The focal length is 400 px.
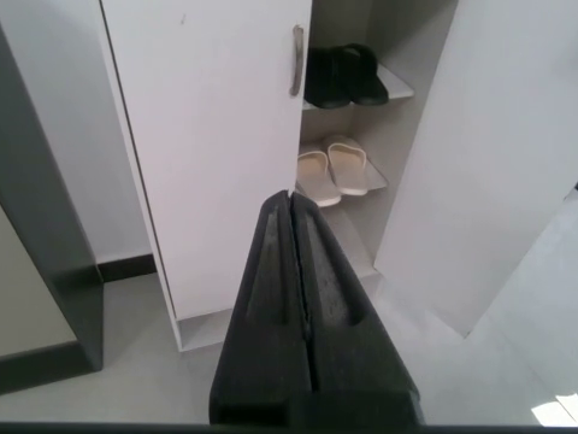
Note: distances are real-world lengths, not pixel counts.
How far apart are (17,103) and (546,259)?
1391 mm

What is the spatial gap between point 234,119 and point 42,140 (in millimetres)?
447

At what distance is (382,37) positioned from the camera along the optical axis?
816 mm

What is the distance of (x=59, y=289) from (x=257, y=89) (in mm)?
513

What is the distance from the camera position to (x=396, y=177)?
84.2 centimetres

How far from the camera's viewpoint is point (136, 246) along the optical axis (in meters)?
1.054

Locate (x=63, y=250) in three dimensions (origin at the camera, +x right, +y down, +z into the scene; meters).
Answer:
(-0.456, 0.067, 0.763)

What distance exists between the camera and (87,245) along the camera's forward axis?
96.1 cm

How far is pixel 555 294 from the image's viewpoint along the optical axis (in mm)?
1154

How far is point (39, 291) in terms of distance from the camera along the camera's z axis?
2.159 ft

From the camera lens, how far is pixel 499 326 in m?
1.071

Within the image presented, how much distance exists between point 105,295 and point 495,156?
96.4 centimetres

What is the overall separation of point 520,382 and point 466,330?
28.2cm

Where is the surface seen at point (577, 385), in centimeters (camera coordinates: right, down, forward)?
(67.7, 39.8, 98.9)

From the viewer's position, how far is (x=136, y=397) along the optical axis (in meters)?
0.871

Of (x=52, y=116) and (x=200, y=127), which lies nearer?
(x=200, y=127)

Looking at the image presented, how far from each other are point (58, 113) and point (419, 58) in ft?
2.270

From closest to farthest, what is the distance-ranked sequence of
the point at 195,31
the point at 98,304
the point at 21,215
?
the point at 195,31 < the point at 21,215 < the point at 98,304

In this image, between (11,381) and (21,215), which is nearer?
(21,215)

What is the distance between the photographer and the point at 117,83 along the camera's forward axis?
0.468 meters

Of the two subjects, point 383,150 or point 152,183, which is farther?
point 383,150

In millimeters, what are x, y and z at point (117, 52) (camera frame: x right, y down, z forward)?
(-202, -192, 452)

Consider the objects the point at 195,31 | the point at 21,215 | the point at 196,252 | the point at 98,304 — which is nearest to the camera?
the point at 195,31
